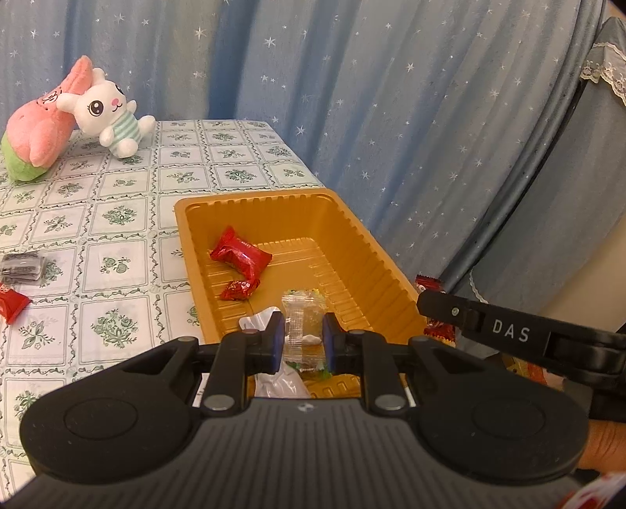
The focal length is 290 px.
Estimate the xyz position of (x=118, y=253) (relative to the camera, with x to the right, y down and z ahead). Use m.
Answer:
(-0.227, 0.007, 0.305)

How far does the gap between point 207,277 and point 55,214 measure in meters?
0.269

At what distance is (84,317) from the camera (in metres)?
0.235

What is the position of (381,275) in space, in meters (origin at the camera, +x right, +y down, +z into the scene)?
(0.085, 0.030, 0.320)

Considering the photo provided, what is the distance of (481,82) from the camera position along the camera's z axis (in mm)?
750

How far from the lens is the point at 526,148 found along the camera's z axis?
81.8 centimetres

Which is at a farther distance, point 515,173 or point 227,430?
point 515,173

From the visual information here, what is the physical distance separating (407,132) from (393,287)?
637 mm

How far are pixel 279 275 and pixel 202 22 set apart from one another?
1.893ft

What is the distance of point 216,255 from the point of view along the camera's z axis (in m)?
0.318

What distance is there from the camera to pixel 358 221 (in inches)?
14.28

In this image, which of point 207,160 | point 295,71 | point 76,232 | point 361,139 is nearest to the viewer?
point 76,232

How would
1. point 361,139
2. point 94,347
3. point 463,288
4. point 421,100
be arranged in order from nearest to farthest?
point 94,347, point 421,100, point 361,139, point 463,288

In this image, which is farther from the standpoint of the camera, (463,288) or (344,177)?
(463,288)

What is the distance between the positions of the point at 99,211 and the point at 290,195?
276 mm

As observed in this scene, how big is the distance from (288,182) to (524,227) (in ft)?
3.003

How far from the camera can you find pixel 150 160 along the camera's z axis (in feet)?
1.515

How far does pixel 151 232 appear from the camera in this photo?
1.123 feet

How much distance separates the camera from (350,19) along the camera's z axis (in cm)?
59.7

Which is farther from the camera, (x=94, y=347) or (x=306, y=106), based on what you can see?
(x=306, y=106)

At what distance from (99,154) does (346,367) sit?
58.1cm

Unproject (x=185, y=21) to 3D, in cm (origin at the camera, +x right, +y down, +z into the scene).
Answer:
(-26.9, -50.9, 47.2)

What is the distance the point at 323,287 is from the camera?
35.6 centimetres
